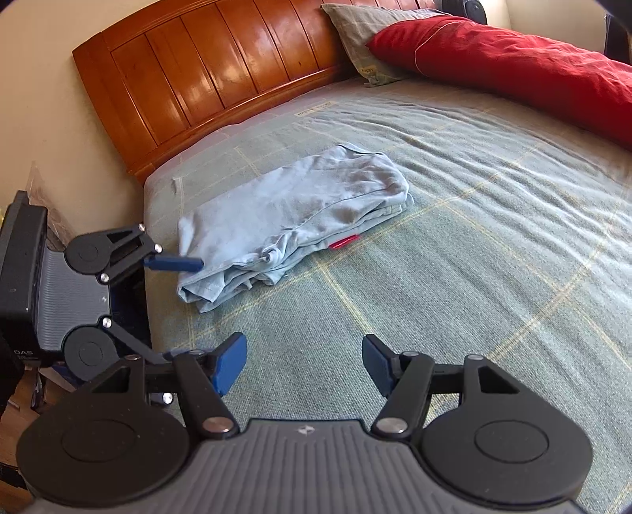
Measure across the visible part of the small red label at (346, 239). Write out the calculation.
Physical size: about 3.2 cm
Endpoints: (330, 248), (358, 234)
Size in pixels = sqrt((358 - 330)^2 + (248 - 234)^2) = 31 px
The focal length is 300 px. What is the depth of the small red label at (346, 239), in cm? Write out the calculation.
Distance from the camera = focal length * physical size / size in pixels = 300 * 3.2 / 31 = 31.0 cm
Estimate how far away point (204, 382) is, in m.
0.075
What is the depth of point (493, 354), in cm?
17.1
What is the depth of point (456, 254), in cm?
24.2
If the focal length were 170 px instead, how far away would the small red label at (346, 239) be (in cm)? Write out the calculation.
Distance from the camera = focal length * physical size / size in pixels = 170 * 3.2 / 31 = 17.5 cm
